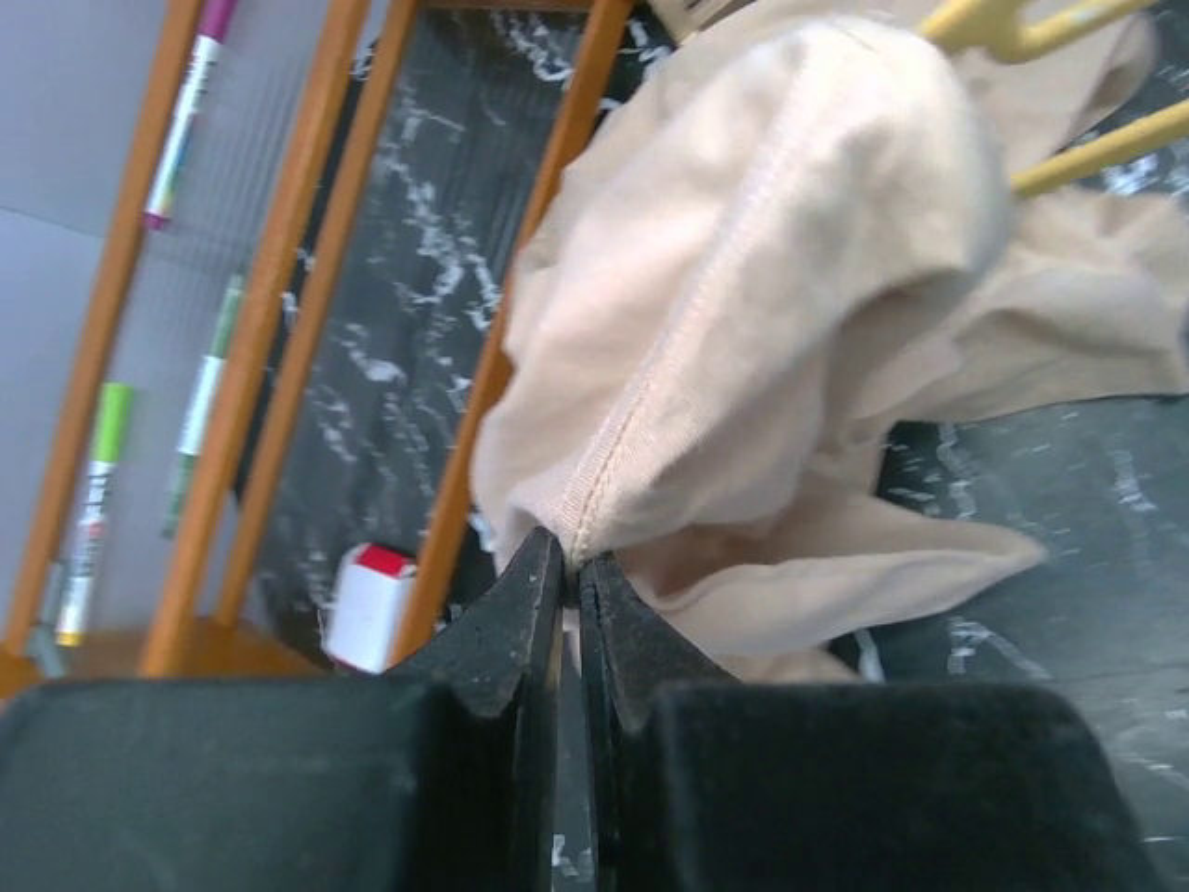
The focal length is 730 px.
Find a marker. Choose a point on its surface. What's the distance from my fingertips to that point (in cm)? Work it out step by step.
Where the fingertips would meet: pixel (572, 543), depth ≈ 14.9 cm
Marker: pixel (117, 394), depth ≈ 37.8 cm
Forward = object depth − fingertip depth = 37.8 − 14.9 = 22.9 cm
Right of the fingertips ≈ -24.1 cm
Down from the fingertips ≈ -4.8 cm
Straight-line distance = √(forward² + right² + down²) = √(22.9² + (-24.1)² + (-4.8)²) = 33.6 cm
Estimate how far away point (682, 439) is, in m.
0.137
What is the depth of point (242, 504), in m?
0.547
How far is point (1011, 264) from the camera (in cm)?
30.1
